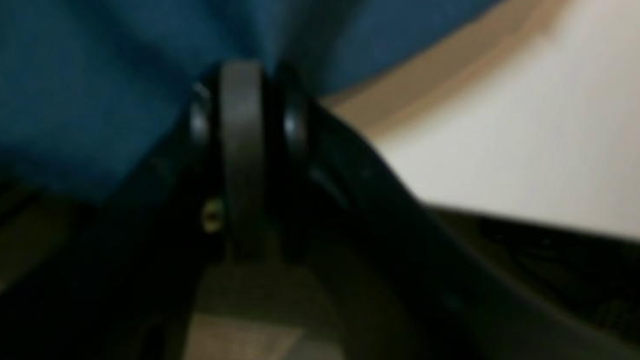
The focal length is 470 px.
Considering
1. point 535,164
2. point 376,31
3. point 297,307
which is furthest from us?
point 297,307

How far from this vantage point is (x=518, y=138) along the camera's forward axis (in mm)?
153

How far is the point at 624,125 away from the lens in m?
0.158

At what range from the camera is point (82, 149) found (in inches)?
4.60

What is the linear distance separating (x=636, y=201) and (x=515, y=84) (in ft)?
0.195

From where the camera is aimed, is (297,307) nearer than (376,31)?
No

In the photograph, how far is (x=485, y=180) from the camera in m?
0.154

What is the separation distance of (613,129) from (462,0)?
7.0 centimetres

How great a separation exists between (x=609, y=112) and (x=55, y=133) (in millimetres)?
163

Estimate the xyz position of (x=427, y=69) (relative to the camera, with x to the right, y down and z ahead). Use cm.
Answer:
(3.1, -3.3, 14.1)

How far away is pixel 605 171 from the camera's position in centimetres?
16.2

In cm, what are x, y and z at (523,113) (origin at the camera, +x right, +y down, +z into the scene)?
(6.1, -2.1, 15.1)

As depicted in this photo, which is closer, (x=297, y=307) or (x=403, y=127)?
(x=403, y=127)

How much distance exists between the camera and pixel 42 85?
11.4 cm

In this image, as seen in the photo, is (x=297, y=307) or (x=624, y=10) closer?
(x=624, y=10)

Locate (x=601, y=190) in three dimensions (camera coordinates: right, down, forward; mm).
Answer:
(89, 3, 163)

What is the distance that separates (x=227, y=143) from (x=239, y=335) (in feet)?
3.214

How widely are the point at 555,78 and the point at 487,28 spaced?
0.088 feet

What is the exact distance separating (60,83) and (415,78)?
0.099 metres

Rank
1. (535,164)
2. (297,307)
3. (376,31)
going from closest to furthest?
1. (376,31)
2. (535,164)
3. (297,307)

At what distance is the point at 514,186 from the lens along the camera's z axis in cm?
15.7

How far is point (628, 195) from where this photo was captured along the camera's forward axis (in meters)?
0.166

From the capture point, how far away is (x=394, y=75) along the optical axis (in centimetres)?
13.9
